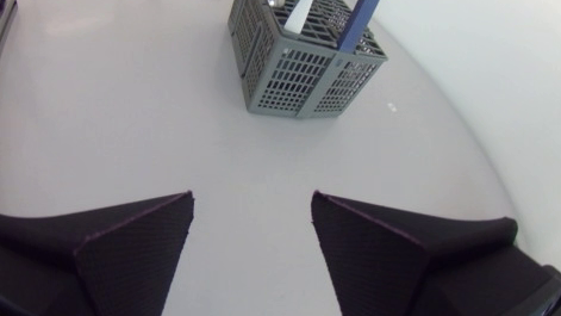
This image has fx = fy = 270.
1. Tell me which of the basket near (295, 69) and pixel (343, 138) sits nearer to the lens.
the basket near (295, 69)
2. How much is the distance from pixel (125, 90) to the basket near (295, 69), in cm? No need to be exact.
~20 centimetres
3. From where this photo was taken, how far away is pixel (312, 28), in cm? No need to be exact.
~27 centimetres
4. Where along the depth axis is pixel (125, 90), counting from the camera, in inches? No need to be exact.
~11 inches
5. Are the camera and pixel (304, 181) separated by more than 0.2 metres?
yes
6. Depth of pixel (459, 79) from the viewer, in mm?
~561 millimetres
